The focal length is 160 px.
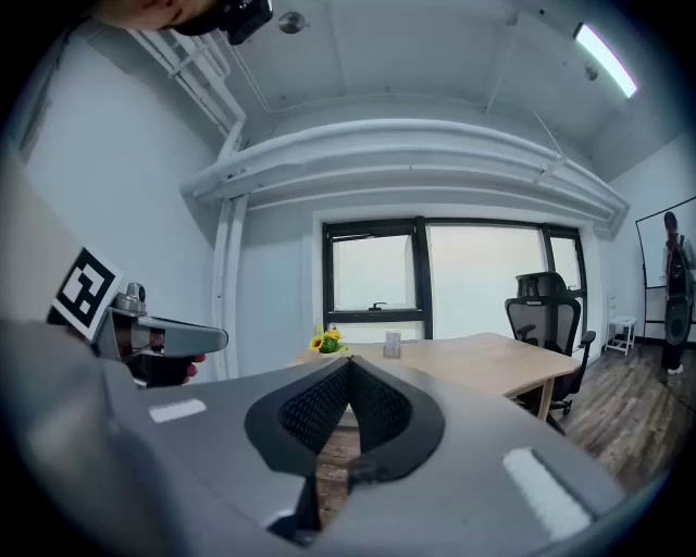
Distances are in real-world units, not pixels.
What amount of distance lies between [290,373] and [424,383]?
71mm

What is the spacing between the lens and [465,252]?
1.371 metres

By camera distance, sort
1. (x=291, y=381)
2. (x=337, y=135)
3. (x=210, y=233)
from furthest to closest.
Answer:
(x=210, y=233)
(x=337, y=135)
(x=291, y=381)

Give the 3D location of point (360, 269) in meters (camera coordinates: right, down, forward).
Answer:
(0.101, -0.055, 1.547)

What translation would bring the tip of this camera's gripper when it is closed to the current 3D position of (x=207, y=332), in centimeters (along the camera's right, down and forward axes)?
(-13.7, 0.5, 2.3)

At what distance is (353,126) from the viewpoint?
29.30 inches

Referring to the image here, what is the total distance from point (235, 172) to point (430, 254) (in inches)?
68.88

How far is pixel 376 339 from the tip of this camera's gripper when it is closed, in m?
1.458

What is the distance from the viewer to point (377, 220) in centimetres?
149.6

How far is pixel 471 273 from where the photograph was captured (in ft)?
4.402

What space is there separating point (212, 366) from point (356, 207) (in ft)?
6.056

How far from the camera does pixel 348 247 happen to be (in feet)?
5.170

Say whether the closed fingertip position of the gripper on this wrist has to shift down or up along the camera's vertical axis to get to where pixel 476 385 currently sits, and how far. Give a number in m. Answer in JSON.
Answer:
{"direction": "down", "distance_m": 0.348}

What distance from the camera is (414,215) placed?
139.2 centimetres

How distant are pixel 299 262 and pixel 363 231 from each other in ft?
2.166

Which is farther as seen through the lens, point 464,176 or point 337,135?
point 464,176

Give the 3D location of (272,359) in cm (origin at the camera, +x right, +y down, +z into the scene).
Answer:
(-65.1, 71.1, 121.7)

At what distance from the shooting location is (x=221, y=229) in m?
1.203

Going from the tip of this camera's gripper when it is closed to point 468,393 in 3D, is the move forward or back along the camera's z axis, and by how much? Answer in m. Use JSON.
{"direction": "back", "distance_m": 0.052}

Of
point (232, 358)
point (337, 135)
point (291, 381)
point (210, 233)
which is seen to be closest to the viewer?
point (291, 381)

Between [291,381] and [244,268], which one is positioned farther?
[244,268]

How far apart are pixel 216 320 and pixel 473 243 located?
2.399 m

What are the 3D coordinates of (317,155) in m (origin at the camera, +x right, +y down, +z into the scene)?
(-0.213, -0.781, 0.917)

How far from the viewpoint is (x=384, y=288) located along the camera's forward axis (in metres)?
1.499

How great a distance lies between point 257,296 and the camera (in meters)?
1.309

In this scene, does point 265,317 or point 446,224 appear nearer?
point 265,317

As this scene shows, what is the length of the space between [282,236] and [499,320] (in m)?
2.183
